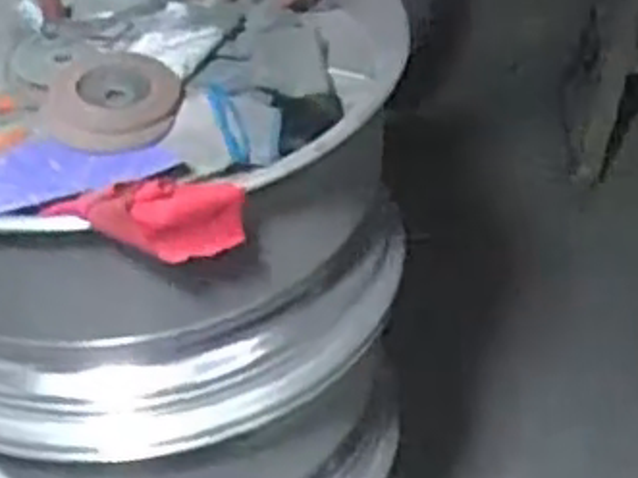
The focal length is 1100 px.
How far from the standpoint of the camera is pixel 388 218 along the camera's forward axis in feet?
3.016

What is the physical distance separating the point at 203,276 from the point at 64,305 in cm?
10.2

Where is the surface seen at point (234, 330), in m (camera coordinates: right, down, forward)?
(-0.063, 0.067, 0.813)

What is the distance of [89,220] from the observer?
697 millimetres

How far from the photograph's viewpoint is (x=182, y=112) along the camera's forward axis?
788 millimetres

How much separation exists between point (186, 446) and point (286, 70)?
29.8 centimetres

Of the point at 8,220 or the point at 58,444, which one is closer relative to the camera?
the point at 8,220

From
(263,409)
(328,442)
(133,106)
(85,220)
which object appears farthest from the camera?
(328,442)

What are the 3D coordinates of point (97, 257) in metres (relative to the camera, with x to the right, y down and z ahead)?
(-0.146, 0.012, 0.720)

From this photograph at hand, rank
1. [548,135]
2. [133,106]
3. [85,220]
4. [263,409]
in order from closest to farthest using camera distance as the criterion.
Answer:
[85,220]
[133,106]
[263,409]
[548,135]

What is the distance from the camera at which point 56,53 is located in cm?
83.2

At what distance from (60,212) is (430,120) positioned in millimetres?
1271

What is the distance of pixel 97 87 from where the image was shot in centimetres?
79.1

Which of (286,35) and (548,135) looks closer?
(286,35)

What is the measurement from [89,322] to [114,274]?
0.058 m

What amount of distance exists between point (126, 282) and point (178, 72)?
17.3 centimetres

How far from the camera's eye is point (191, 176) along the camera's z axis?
2.437ft

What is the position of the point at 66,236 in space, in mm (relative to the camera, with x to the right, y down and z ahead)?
(-163, -2, 704)

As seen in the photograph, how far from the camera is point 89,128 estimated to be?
765 millimetres

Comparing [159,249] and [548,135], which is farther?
[548,135]

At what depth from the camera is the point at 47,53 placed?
834 millimetres

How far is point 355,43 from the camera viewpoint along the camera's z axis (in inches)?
35.44

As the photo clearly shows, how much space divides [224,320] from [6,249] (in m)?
0.167
